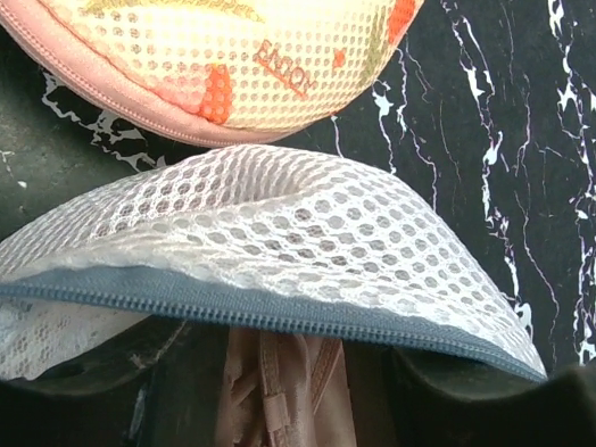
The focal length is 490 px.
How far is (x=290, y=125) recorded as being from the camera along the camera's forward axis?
0.14 meters

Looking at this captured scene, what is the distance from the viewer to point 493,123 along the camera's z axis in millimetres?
262

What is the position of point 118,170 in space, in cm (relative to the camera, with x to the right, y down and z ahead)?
(-5.7, -1.7, 15.6)

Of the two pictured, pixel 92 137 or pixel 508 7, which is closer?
pixel 92 137

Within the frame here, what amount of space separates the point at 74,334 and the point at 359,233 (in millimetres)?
68

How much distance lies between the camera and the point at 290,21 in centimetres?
13.1

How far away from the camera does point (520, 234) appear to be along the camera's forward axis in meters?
0.28

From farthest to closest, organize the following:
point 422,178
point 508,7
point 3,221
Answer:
point 508,7
point 422,178
point 3,221

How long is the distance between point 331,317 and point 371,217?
26mm

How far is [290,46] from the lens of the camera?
132 millimetres

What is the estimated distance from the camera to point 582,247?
0.32 m

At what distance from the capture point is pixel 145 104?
0.12m

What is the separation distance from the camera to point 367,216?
0.327 feet

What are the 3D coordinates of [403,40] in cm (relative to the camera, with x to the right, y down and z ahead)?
(4.8, -8.3, 22.4)

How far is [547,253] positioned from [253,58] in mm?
243

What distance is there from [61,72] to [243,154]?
0.04m

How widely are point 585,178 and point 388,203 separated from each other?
272 mm

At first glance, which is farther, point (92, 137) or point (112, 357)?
point (92, 137)

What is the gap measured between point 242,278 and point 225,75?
6.0cm

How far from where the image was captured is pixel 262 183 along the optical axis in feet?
0.37

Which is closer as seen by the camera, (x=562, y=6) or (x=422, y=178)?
(x=422, y=178)

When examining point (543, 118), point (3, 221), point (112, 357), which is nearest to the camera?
point (112, 357)

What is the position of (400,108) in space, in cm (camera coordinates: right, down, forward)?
(4.7, -5.2, 22.4)
